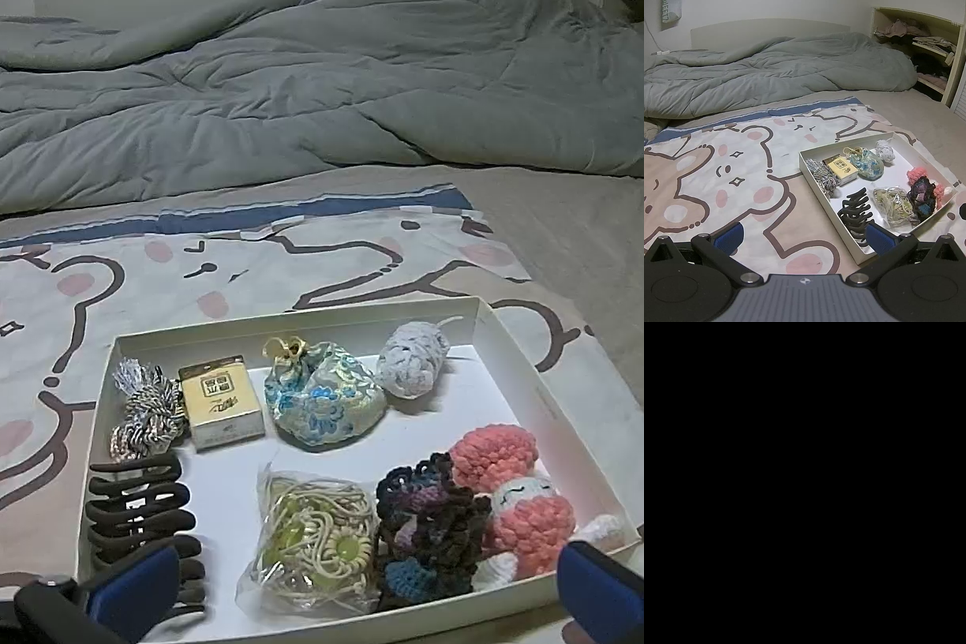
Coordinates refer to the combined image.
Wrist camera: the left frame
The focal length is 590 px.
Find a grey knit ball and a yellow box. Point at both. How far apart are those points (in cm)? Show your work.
Grey knit ball: at (412, 358), depth ≈ 44.3 cm
Yellow box: at (218, 402), depth ≈ 42.0 cm
Offset across the image ≈ 14.6 cm
Depth offset = 44.3 − 42.0 = 2.3 cm
Total distance = √(offset across the image² + depth offset²) = √(14.6² + 2.3²) = 14.8 cm
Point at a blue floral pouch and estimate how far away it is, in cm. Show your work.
Position in the image: (321, 406)
Edges: (263, 393), (383, 393)
Apparent size = 383 − 263 = 120 px
True size ≈ 9.0 cm
Distance from the camera = focal length × true size / apparent size = 590 × 9.0 / 120 = 44.2 cm
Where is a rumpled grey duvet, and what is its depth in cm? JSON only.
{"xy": [242, 90], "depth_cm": 84.8}
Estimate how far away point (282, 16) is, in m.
0.978
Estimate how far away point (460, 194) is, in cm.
79.1
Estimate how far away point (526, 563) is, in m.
0.325
